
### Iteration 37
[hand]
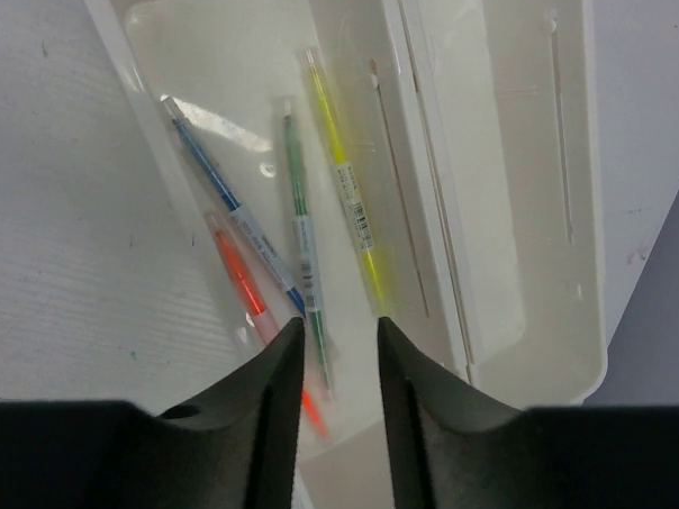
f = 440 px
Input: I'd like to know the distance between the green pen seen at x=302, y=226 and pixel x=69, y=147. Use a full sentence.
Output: The green pen seen at x=302, y=226 and pixel x=69, y=147 are 10.5 centimetres apart.
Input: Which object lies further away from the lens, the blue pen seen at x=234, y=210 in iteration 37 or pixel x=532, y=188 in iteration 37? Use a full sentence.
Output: Between the blue pen seen at x=234, y=210 in iteration 37 and pixel x=532, y=188 in iteration 37, the more distant from the lens is pixel x=532, y=188 in iteration 37.
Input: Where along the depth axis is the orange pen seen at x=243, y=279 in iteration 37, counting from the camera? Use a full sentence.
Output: The camera sees the orange pen seen at x=243, y=279 in iteration 37 at a depth of 21.3 centimetres.

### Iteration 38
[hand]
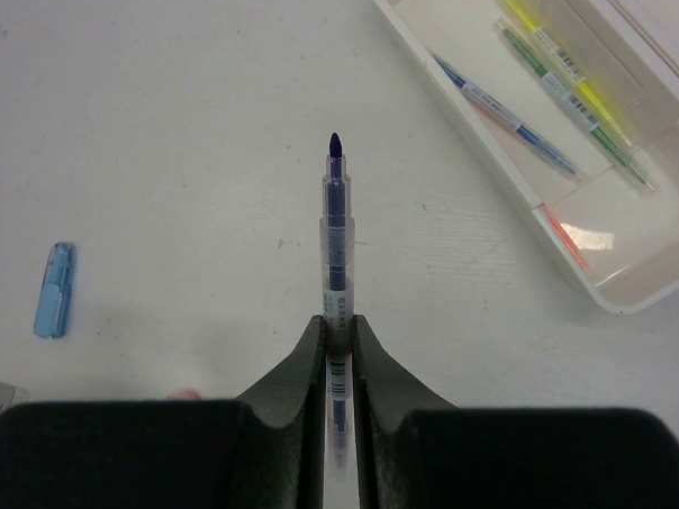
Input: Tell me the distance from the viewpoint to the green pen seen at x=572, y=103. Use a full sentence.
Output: In this image, the depth of the green pen seen at x=572, y=103 is roughly 28.4 centimetres.
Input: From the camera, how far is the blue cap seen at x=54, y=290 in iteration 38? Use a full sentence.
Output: Measured from the camera, the blue cap seen at x=54, y=290 in iteration 38 is 38.4 centimetres away.
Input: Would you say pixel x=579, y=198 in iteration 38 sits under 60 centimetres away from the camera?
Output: Yes

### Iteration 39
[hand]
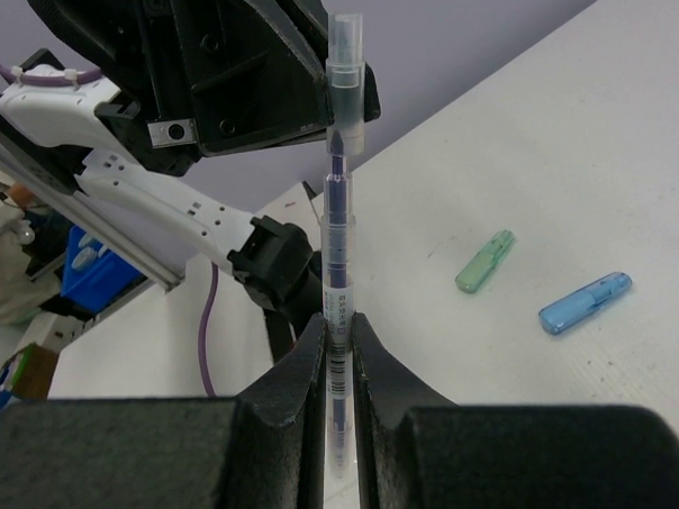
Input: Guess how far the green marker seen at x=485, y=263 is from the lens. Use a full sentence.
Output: The green marker seen at x=485, y=263 sits 47.7 centimetres from the camera.
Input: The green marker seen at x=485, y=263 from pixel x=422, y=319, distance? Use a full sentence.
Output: The estimated distance from pixel x=422, y=319 to the green marker seen at x=485, y=263 is 9.2 centimetres.
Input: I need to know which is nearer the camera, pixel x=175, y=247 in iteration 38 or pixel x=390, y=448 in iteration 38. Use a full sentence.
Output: Of pixel x=175, y=247 in iteration 38 and pixel x=390, y=448 in iteration 38, the shallower in depth is pixel x=390, y=448 in iteration 38.

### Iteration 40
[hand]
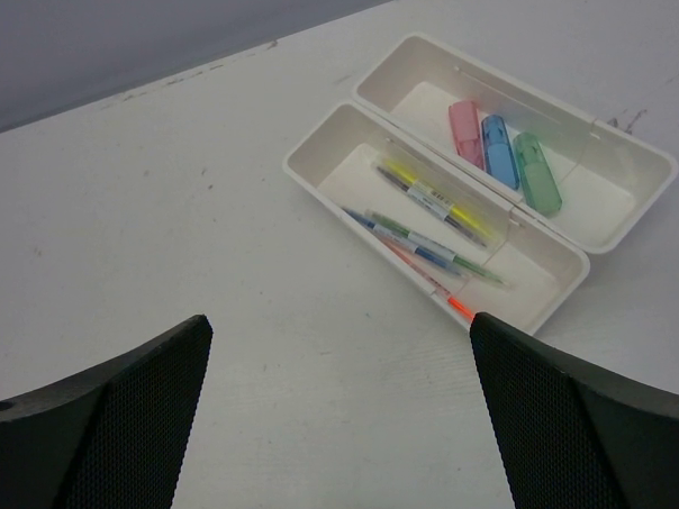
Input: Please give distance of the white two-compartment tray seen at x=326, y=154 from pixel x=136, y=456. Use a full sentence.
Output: A straight line from the white two-compartment tray seen at x=326, y=154 to pixel x=136, y=456 would be 39.3 centimetres long.

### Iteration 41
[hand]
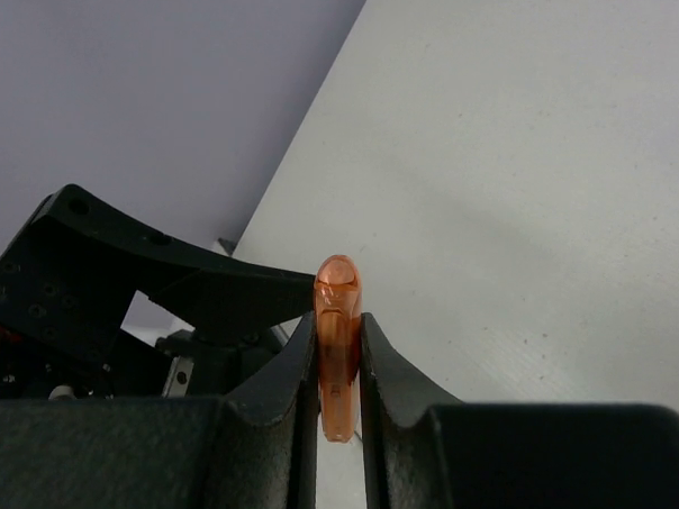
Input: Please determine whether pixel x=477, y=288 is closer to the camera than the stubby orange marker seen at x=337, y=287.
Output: No
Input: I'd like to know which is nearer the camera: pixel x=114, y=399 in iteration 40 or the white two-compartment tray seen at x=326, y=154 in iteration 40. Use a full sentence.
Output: Of the white two-compartment tray seen at x=326, y=154 in iteration 40 and pixel x=114, y=399 in iteration 40, the one nearer the lens is pixel x=114, y=399 in iteration 40.
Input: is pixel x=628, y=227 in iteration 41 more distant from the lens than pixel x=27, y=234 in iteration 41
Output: Yes
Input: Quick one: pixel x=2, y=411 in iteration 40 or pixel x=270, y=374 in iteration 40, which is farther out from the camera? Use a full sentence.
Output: As for pixel x=270, y=374 in iteration 40 and pixel x=2, y=411 in iteration 40, the farther away is pixel x=270, y=374 in iteration 40.
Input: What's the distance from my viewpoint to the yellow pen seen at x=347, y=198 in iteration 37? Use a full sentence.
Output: In camera coordinates, the yellow pen seen at x=347, y=198 in iteration 37 has a depth of 22.1 centimetres.
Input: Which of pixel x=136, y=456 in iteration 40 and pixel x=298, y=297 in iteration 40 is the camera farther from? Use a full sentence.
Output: Ranking pixel x=136, y=456 in iteration 40 and pixel x=298, y=297 in iteration 40 by depth, the farther comes out as pixel x=298, y=297 in iteration 40.
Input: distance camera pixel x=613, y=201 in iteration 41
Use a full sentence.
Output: Pixel x=613, y=201 in iteration 41 appears at a camera distance of 32.3 centimetres.
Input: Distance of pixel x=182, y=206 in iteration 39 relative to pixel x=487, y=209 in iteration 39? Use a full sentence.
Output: The distance from pixel x=487, y=209 in iteration 39 to pixel x=182, y=206 in iteration 39 is 35.4 centimetres.
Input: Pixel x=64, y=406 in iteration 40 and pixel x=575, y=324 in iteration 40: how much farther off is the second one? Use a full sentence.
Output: The distance from the camera to pixel x=575, y=324 in iteration 40 exceeds that to pixel x=64, y=406 in iteration 40 by 27.9 centimetres.
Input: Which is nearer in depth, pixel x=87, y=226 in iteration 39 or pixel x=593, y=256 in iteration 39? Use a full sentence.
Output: Depth-wise, of pixel x=87, y=226 in iteration 39 and pixel x=593, y=256 in iteration 39, the nearer is pixel x=593, y=256 in iteration 39.
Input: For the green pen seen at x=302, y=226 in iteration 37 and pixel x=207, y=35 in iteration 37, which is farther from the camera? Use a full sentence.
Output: For the green pen seen at x=302, y=226 in iteration 37 versus pixel x=207, y=35 in iteration 37, the deeper object is the green pen seen at x=302, y=226 in iteration 37.
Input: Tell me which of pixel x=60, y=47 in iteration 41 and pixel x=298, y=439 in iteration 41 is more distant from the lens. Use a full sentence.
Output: Ranking pixel x=60, y=47 in iteration 41 and pixel x=298, y=439 in iteration 41 by depth, the farther comes out as pixel x=60, y=47 in iteration 41.
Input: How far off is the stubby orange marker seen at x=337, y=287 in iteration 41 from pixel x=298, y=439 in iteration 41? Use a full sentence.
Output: Pixel x=298, y=439 in iteration 41 and the stubby orange marker seen at x=337, y=287 in iteration 41 are 4.8 centimetres apart.
